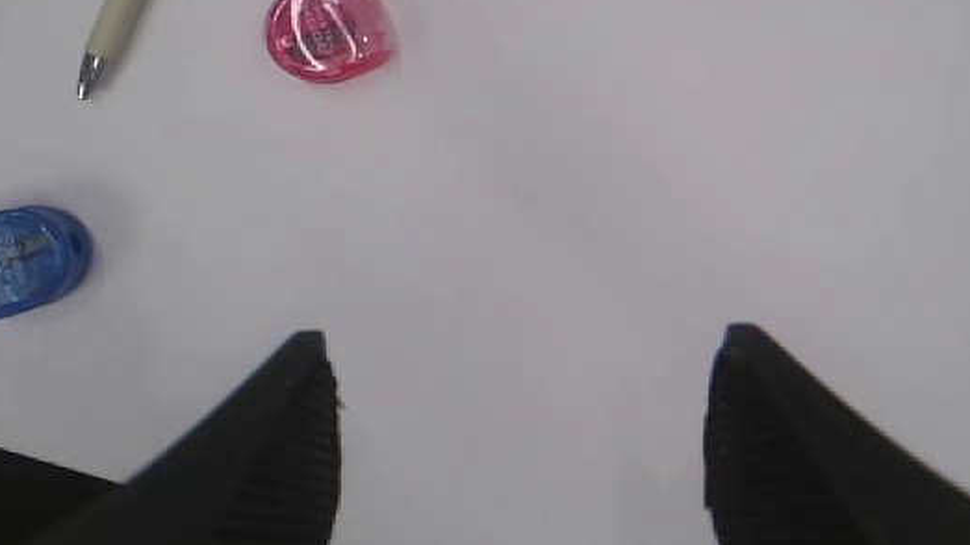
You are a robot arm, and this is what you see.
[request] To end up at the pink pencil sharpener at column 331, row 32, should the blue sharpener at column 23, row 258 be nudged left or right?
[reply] right
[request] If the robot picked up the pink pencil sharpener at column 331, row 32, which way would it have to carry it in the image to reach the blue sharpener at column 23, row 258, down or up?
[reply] down
